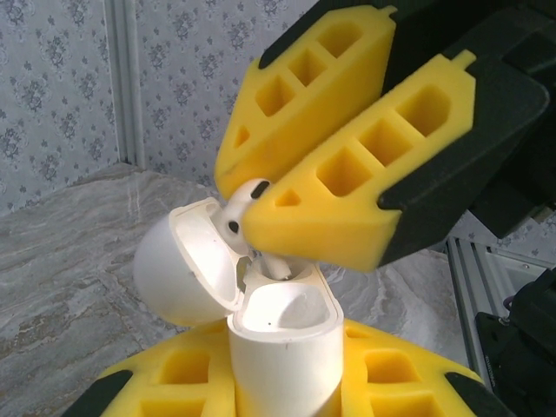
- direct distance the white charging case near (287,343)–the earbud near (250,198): 48 mm
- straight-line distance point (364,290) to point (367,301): 23 mm
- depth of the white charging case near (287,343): 54 mm
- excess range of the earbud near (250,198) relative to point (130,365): 27 mm
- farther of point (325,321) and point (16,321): Point (16,321)
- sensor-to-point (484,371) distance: 405 mm
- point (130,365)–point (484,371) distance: 464 mm
